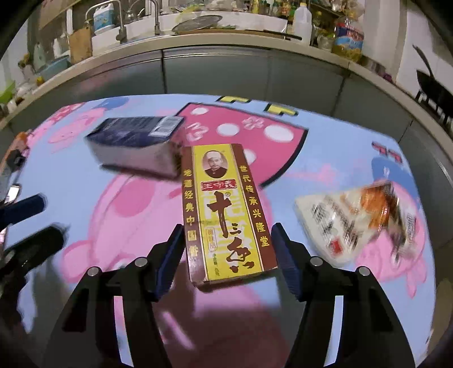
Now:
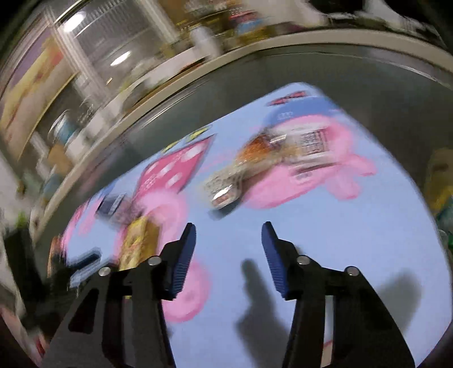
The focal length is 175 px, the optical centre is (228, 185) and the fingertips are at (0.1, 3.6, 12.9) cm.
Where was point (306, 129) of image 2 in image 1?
[408, 211]
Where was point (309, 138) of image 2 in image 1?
[410, 223]
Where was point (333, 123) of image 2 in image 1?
[418, 215]
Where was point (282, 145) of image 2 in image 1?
[398, 217]
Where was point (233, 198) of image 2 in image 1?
[349, 254]
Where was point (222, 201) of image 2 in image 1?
[339, 252]
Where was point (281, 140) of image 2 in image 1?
[399, 211]
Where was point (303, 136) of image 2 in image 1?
[408, 218]
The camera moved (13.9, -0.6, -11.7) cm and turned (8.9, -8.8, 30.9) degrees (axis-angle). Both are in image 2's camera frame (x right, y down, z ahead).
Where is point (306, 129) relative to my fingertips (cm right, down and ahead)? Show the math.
Same point in image 1: (408, 211)
Lens distortion: too large to triangulate
Estimated depth ≈ 22.9 cm
Right of the camera ≈ 11.6 cm
Down from the camera ≈ -8.2 cm
From the fingertips = (right, down, depth) - fingertips = (11.6, -8.2, 22.9) - (0.1, 3.6, 12.9) = (11.5, -11.8, 10.0) cm
Between the fingers? no
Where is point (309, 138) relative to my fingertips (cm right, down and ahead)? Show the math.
Same point in image 1: (410, 223)
Lens distortion: too large to triangulate
Estimated depth ≈ 20.8 cm
Right of the camera ≈ 10.7 cm
Down from the camera ≈ -6.2 cm
From the fingertips = (right, down, depth) - fingertips = (10.7, -6.2, 20.8) - (0.1, 3.6, 12.9) = (10.6, -9.8, 7.9) cm
Between the fingers? no
